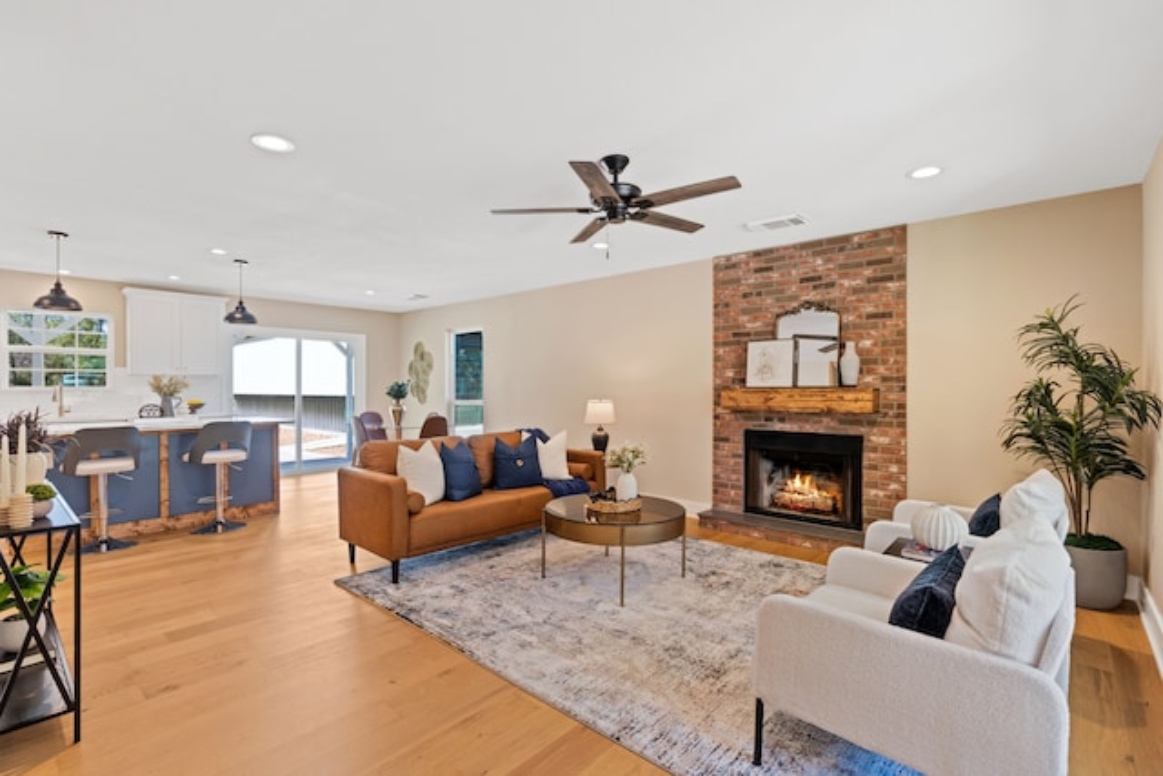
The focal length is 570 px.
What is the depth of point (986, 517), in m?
2.955
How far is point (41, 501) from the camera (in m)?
2.246
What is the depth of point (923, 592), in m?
1.732
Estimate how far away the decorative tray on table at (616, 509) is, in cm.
372.1
